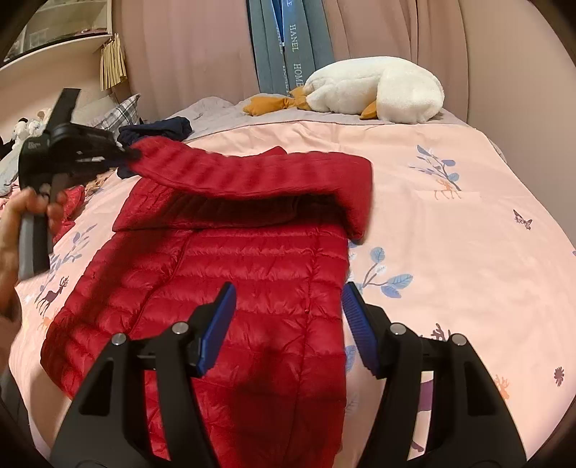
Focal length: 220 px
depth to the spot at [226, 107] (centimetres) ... 117.5
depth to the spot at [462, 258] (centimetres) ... 21.2
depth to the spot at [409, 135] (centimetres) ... 49.9
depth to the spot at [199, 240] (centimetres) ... 27.4
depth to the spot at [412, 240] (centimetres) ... 25.3
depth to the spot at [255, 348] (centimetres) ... 15.8
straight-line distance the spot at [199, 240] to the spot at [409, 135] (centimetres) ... 56.9
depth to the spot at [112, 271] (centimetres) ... 24.0
